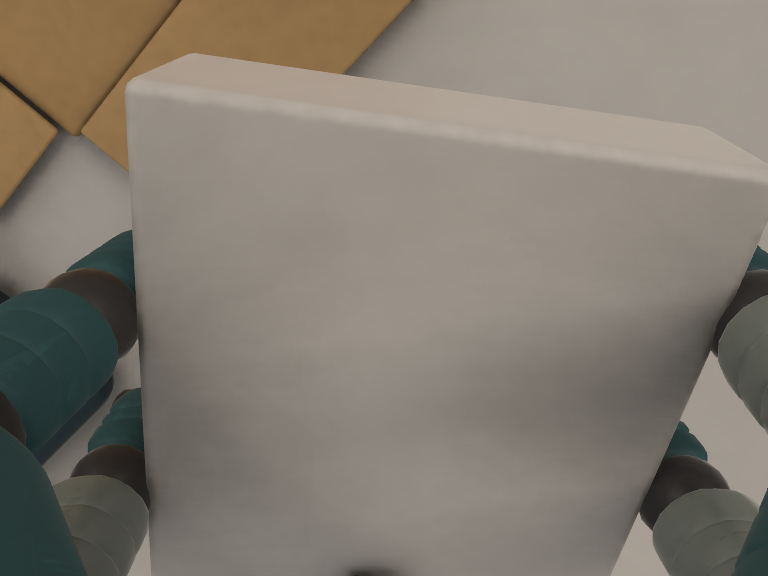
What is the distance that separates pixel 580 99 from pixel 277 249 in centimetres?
15.5

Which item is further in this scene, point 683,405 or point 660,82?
point 660,82

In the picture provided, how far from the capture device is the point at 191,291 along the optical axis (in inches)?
3.79

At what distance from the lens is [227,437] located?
0.109 m

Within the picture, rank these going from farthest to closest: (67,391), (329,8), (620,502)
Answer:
(329,8), (620,502), (67,391)

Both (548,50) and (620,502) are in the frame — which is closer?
(620,502)

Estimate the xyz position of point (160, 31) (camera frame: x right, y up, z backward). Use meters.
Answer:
(-0.070, 0.080, -0.199)

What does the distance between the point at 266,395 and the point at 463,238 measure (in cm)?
4.2

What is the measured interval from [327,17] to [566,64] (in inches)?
3.08

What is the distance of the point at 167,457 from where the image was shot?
0.367ft

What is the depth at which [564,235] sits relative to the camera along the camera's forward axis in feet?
0.295

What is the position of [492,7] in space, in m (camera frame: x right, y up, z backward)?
(0.034, 0.088, -0.199)

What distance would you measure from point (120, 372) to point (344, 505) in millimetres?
185

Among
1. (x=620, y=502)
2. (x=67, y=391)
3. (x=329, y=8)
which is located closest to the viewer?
(x=67, y=391)

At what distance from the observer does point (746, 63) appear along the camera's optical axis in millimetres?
205

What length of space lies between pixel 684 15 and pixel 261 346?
177 mm

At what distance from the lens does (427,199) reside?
88mm

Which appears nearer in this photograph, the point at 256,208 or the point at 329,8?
the point at 256,208

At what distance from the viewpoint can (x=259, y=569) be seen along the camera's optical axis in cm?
12.4

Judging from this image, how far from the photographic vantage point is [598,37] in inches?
7.96

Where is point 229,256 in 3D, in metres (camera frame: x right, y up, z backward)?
(-0.023, 0.005, -0.093)

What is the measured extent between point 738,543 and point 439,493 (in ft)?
0.154

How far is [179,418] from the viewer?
0.108 metres
